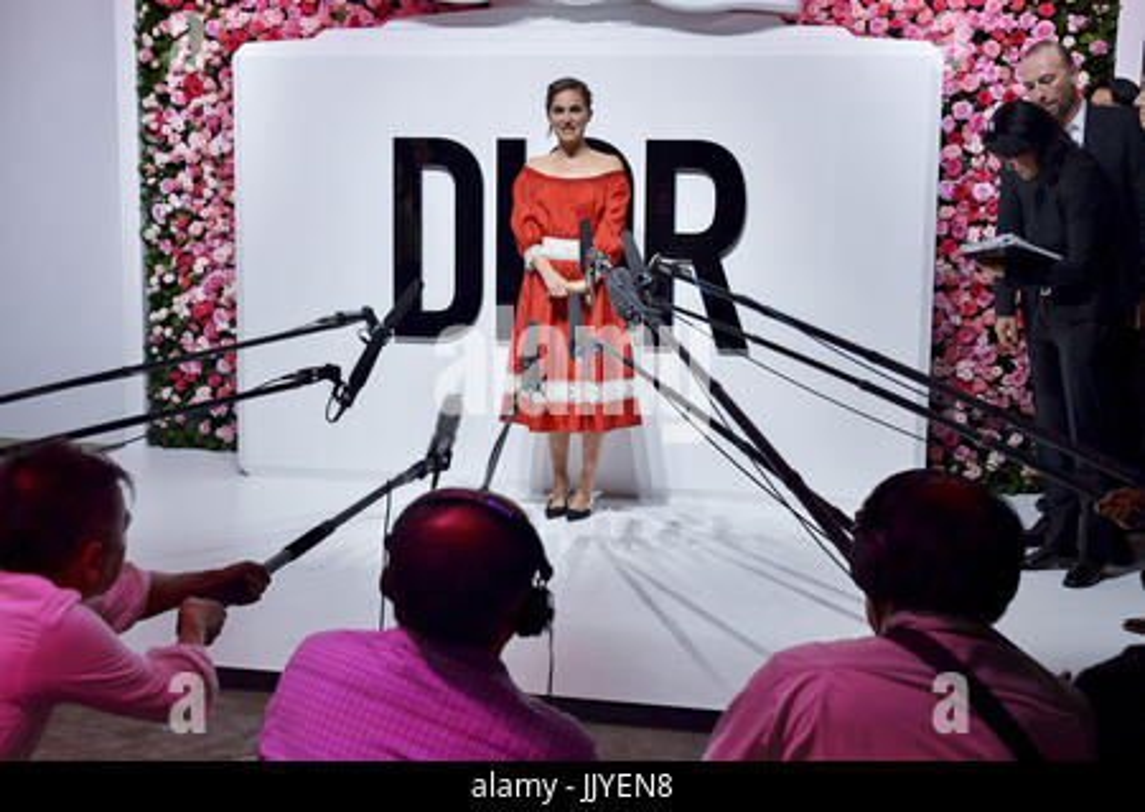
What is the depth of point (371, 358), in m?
2.299
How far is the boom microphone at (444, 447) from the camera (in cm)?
231.4
